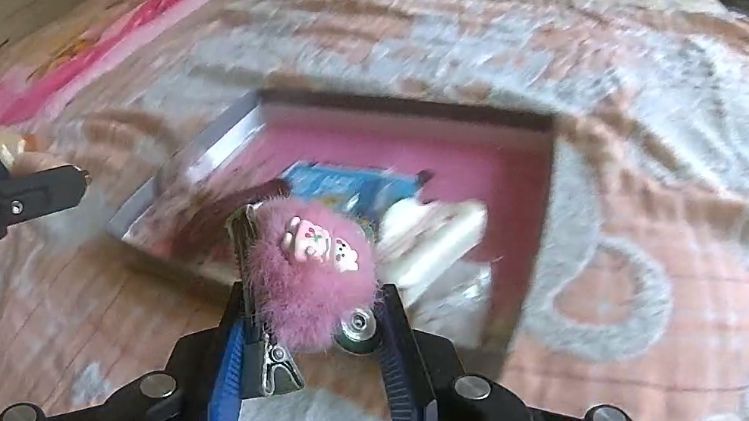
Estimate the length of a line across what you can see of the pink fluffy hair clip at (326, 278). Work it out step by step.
Actual size ~ 3.1 cm
Endpoints: (247, 266), (376, 286)
Size in pixels = sqrt((376 - 247)**2 + (286 - 266)**2) = 131 px
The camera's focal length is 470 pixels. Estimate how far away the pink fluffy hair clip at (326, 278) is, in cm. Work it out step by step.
Distance = focal length * actual size / size in pixels = 470 * 3.1 / 131 = 11.1 cm
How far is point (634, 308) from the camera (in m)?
0.23
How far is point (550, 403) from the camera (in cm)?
20.5
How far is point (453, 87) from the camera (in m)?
0.46
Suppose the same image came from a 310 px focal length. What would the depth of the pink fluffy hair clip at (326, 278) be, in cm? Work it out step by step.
Distance = focal length * actual size / size in pixels = 310 * 3.1 / 131 = 7.3 cm
